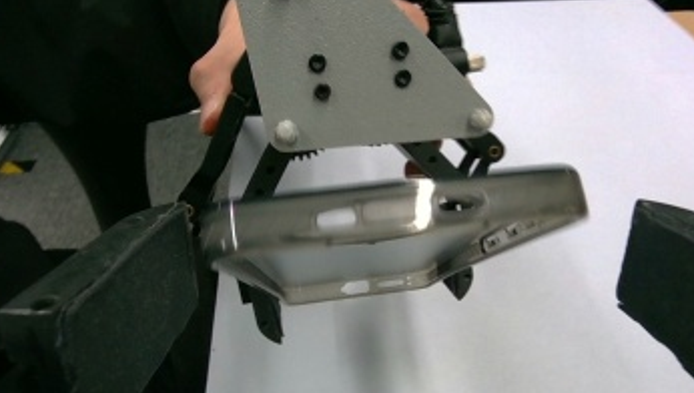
How far off is the phone case at (394, 235) from whoever took this picture?
[a] 0.21 m
[b] 0.08 m
[c] 0.13 m
[d] 0.33 m

[b]

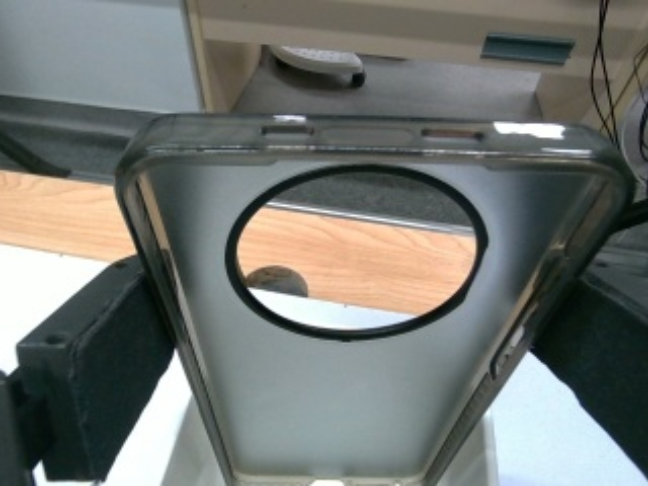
How far off is the surface at (339, 31) from whoever took this picture?
[a] 0.68 m
[b] 1.20 m

[b]

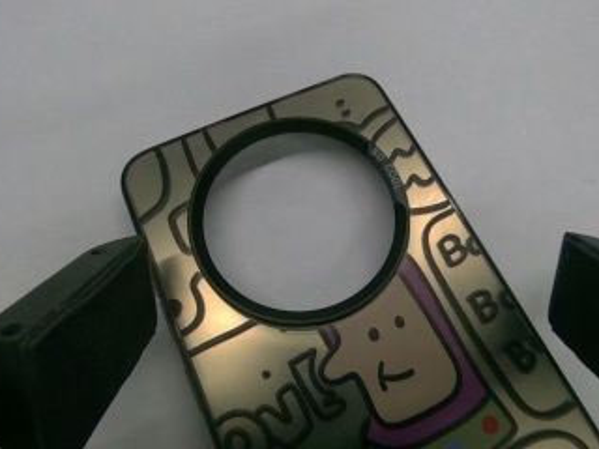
How far off is the shiny gold-toned phone case at (352, 309) from whoever took this picture?
[a] 0.06 m
[b] 0.10 m
[c] 0.29 m
[d] 0.17 m

[b]

